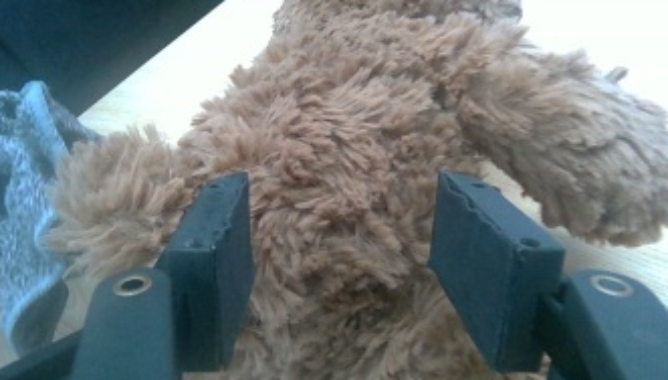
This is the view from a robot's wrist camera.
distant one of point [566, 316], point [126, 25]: Point [126, 25]
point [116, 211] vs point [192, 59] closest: Point [116, 211]
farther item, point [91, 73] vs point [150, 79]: Point [91, 73]
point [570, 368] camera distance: 2.5 inches
